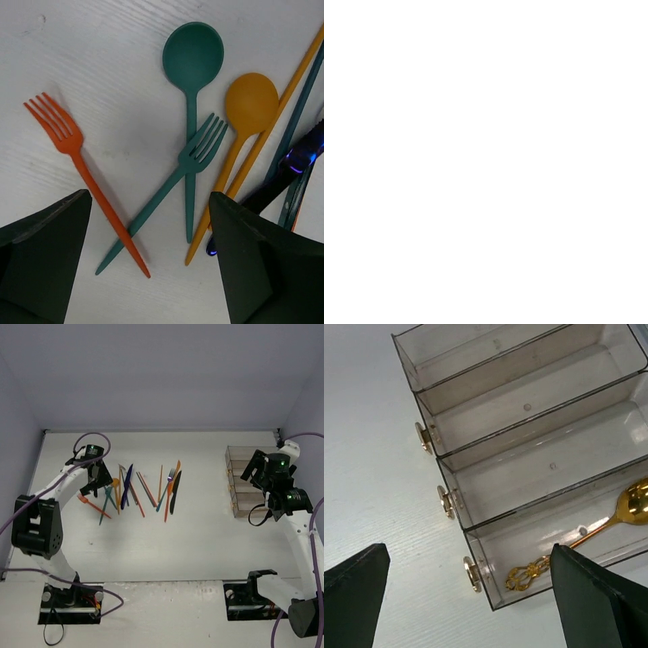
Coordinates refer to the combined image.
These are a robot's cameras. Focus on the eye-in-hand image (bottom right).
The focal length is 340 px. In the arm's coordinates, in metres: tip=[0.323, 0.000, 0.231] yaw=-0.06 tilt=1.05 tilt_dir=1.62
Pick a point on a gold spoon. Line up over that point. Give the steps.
Gold spoon: at (600, 527)
Where the gripper would land: (510, 561)
Error right in the image ≈ 0.095 m
Error up in the image ≈ 0.034 m
Image right, in the arm's axes = (cos(yaw), sin(yaw)) = (cos(-0.06), sin(-0.06)) = (0.998, -0.060)
Image up, in the arm's axes = (-sin(yaw), cos(yaw)) = (0.060, 0.998)
Move = error right × image right + error up × image up = 0.095 × (0.998, -0.060) + 0.034 × (0.060, 0.998) = (0.097, 0.028) m
Goal = tip + move = (0.323, 0.000) + (0.097, 0.028) = (0.420, 0.028) m
Distance to move = √(0.097² + 0.028²) = 0.101 m
Already lined up (within 0.02 m)? 0.101 ≥ 0.02, so no
